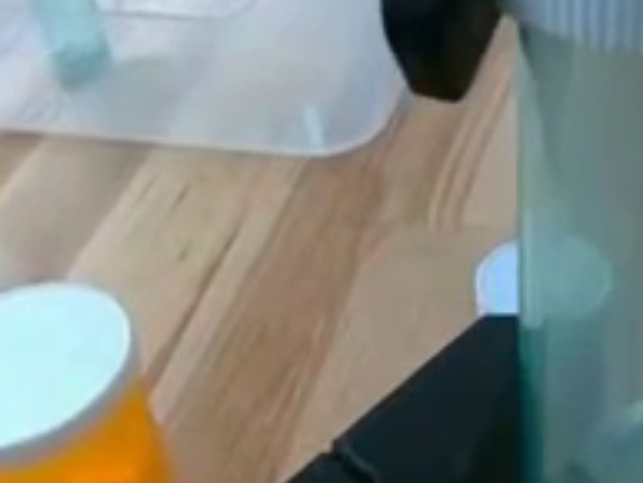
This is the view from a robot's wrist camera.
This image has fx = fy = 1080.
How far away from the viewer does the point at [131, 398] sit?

9.6 inches

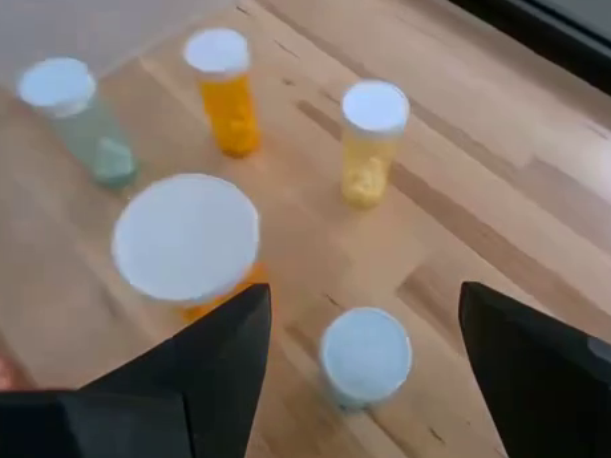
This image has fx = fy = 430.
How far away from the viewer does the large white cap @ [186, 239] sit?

5.3 inches

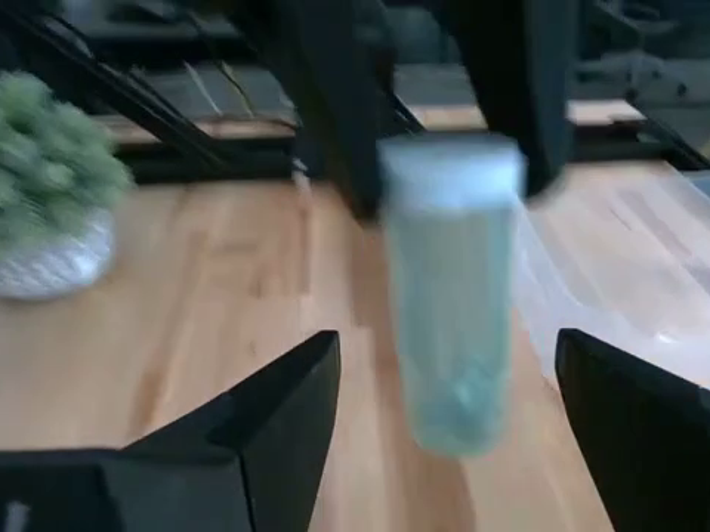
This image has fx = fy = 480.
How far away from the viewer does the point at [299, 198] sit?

18.6 inches

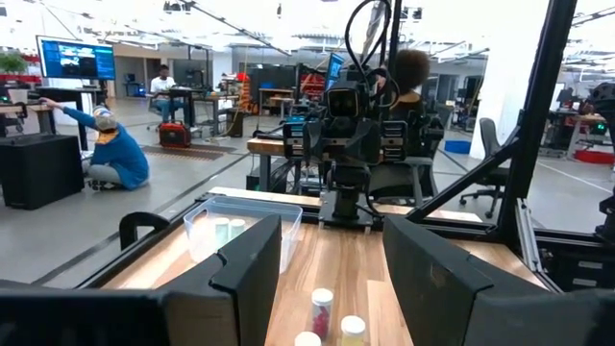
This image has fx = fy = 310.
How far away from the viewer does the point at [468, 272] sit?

2.6 inches

